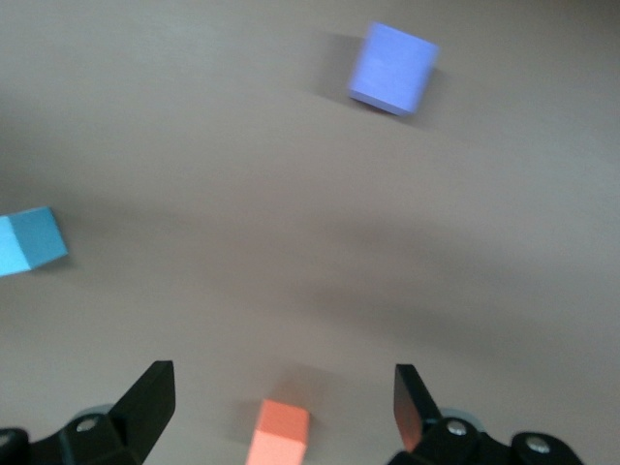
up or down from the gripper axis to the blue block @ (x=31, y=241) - up
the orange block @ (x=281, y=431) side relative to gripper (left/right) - left
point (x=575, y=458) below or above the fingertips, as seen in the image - below
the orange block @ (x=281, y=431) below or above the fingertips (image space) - below
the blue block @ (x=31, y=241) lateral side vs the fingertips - left
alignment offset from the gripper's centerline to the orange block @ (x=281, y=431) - 2 centimetres to the left and 21 centimetres down
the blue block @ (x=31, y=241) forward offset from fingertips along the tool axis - 25 centimetres
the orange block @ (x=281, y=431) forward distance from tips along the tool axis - 27 centimetres
